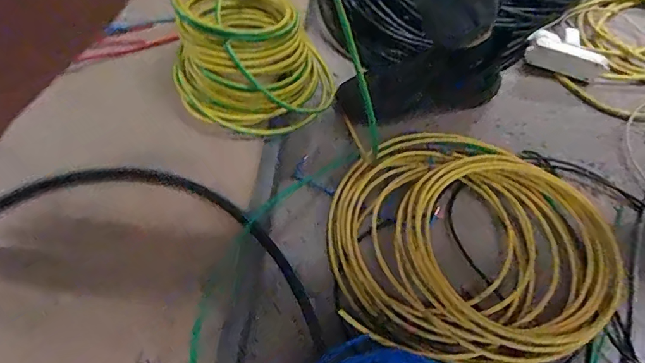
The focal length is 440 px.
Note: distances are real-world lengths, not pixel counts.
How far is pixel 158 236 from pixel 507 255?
0.45m

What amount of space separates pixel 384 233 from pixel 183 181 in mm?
277

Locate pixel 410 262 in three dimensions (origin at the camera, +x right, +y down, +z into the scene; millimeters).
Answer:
(112, 106, 587)

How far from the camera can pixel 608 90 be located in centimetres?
79.8

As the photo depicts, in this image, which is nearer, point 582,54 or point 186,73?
point 186,73

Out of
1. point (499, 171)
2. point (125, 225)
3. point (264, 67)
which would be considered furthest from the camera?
point (499, 171)

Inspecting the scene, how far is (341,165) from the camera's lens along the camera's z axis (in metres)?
0.71

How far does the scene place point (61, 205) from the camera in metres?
0.52

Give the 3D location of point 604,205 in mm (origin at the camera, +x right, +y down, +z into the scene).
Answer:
(404, 34, 666)

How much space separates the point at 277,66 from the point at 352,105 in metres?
0.19

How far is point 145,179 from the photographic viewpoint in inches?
21.67

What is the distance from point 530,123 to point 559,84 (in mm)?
104

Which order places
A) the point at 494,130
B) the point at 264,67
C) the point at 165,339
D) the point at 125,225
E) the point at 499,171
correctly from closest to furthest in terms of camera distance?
1. the point at 165,339
2. the point at 125,225
3. the point at 264,67
4. the point at 499,171
5. the point at 494,130

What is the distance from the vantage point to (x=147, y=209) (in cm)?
53.2

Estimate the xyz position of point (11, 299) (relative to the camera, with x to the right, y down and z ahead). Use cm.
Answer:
(-34.1, 12.9, 46.1)

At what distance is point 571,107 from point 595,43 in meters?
0.17

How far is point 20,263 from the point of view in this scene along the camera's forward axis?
1.580 feet

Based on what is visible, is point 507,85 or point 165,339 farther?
point 507,85

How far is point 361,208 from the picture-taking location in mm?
631

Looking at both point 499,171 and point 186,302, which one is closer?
point 186,302

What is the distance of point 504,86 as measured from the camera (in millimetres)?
803

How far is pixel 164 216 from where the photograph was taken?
53.1 centimetres

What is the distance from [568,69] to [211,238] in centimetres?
67.9
